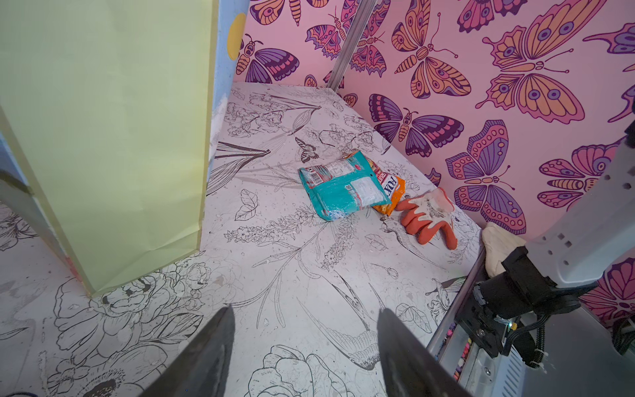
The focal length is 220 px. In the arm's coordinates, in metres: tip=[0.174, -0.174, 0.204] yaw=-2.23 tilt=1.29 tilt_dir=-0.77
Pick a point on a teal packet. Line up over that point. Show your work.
Teal packet: pixel (342, 186)
Where the gripper would land: (232, 393)
Gap right in the picture ≈ 0.147 m
Gap up in the picture ≈ 0.302 m
Picture right, in the arm's axes = (cos(yaw), sin(yaw)) = (cos(-2.23), sin(-2.23)) = (-0.612, -0.790)
Picture up, in the arm's axes = (-sin(yaw), cos(yaw)) = (0.790, -0.612)
Move = gap right × picture right + gap up × picture up = 0.147 × (-0.612, -0.790) + 0.302 × (0.790, -0.612) = (0.149, -0.301) m
Target = tip + move = (0.174, -0.174) + (0.149, -0.301) = (0.323, -0.475) m
Distance to move = √(0.149² + (-0.301)²) = 0.336 m
Lined up before the move (within 0.02 m)? 0.336 ≥ 0.02, so no
